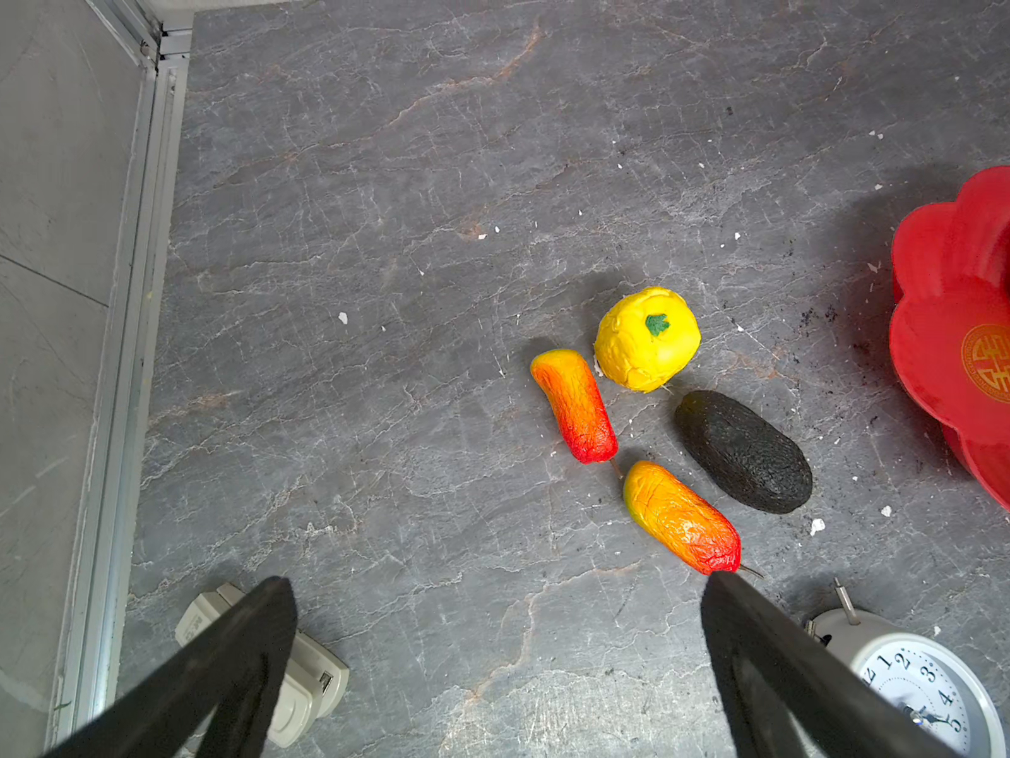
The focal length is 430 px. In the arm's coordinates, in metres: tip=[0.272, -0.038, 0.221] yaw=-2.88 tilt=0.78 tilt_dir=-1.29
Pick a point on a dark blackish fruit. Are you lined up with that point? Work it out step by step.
Dark blackish fruit: pixel (743, 451)
Going straight down, the gripper lands at: (503, 543)
Gap right in the picture ≈ 0.155 m
Gap up in the picture ≈ 0.053 m
Picture right, in the arm's axes = (cos(yaw), sin(yaw)) = (cos(-2.88), sin(-2.88)) = (-0.966, -0.259)
Picture up, in the arm's axes = (-sin(yaw), cos(yaw)) = (0.259, -0.966)
Move = gap right × picture right + gap up × picture up = 0.155 × (-0.966, -0.259) + 0.053 × (0.259, -0.966) = (-0.136, -0.091) m
Goal = tip + move = (0.272, -0.038) + (-0.136, -0.091) = (0.136, -0.129) m
Distance to move = √((-0.136)² + (-0.091)²) = 0.164 m
Lined up (within 0.02 m)? 0.164 ≥ 0.02, so no
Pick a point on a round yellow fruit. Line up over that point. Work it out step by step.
Round yellow fruit: pixel (646, 343)
Going straight down, the gripper lands at: (503, 543)
Gap right in the picture ≈ 0.093 m
Gap up in the picture ≈ 0.114 m
Picture right, in the arm's axes = (cos(yaw), sin(yaw)) = (cos(-2.88), sin(-2.88)) = (-0.966, -0.259)
Picture up, in the arm's axes = (-sin(yaw), cos(yaw)) = (0.259, -0.966)
Move = gap right × picture right + gap up × picture up = 0.093 × (-0.966, -0.259) + 0.114 × (0.259, -0.966) = (-0.060, -0.134) m
Goal = tip + move = (0.272, -0.038) + (-0.060, -0.134) = (0.212, -0.172) m
Distance to move = √((-0.060)² + (-0.134)²) = 0.147 m
Lined up before moving (within 0.02 m)? 0.147 ≥ 0.02, so no
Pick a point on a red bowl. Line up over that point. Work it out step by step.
Red bowl: pixel (949, 270)
Going straight down, the gripper lands at: (503, 543)
Gap right in the picture ≈ 0.356 m
Gap up in the picture ≈ 0.185 m
Picture right, in the arm's axes = (cos(yaw), sin(yaw)) = (cos(-2.88), sin(-2.88)) = (-0.966, -0.259)
Picture up, in the arm's axes = (-sin(yaw), cos(yaw)) = (0.259, -0.966)
Move = gap right × picture right + gap up × picture up = 0.356 × (-0.966, -0.259) + 0.185 × (0.259, -0.966) = (-0.296, -0.271) m
Goal = tip + move = (0.272, -0.038) + (-0.296, -0.271) = (-0.024, -0.309) m
Distance to move = √((-0.296)² + (-0.271)²) = 0.401 m
Lined up before moving (within 0.02 m)? 0.401 ≥ 0.02, so no
